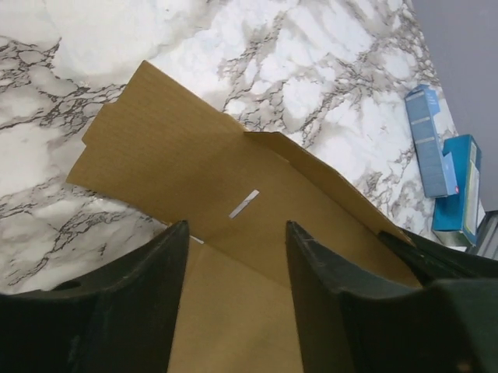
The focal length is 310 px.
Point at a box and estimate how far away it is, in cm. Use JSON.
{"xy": [422, 105], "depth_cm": 44.4}
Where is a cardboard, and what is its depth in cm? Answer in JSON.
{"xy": [163, 153], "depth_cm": 18.0}
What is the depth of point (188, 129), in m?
0.175
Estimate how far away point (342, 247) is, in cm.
23.7
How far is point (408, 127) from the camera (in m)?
0.459
